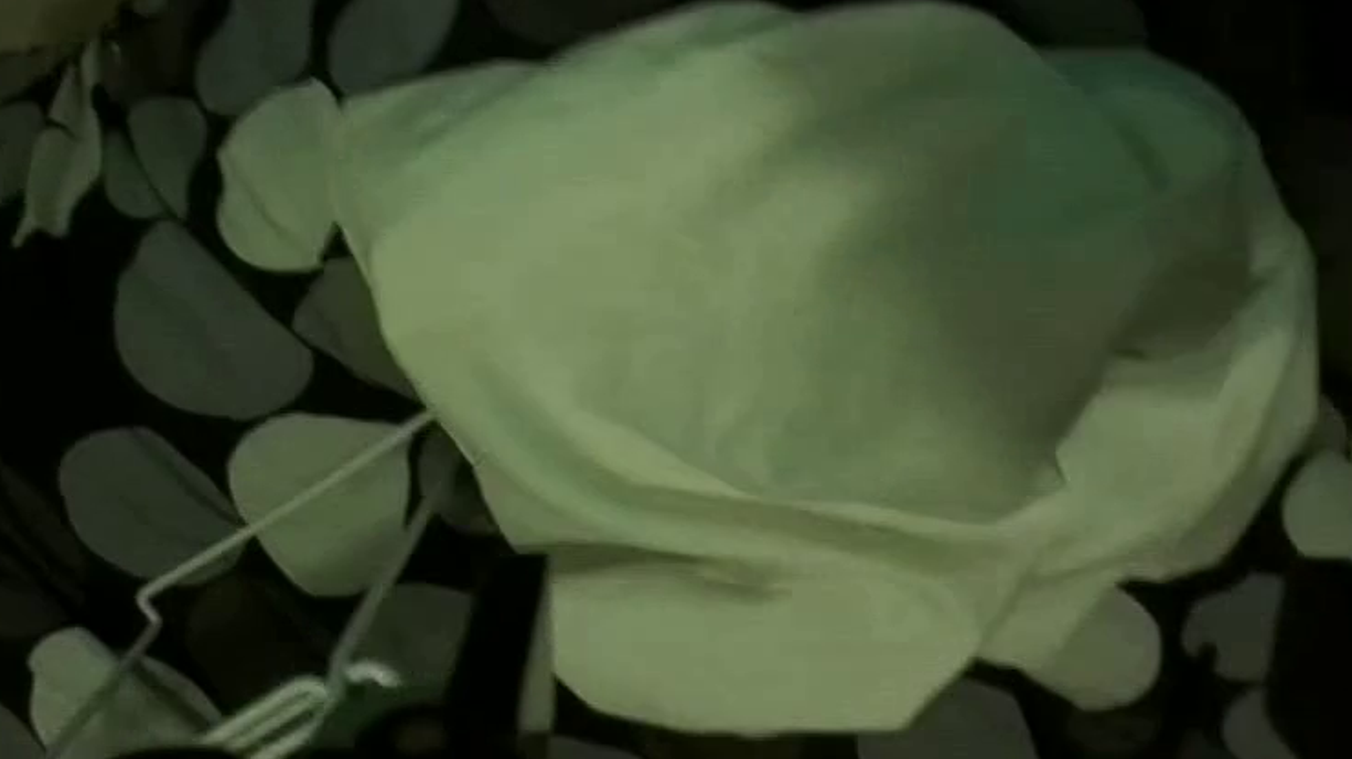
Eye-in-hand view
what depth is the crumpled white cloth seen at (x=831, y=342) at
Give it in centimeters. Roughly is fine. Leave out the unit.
41
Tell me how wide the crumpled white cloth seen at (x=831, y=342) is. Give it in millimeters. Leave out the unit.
286
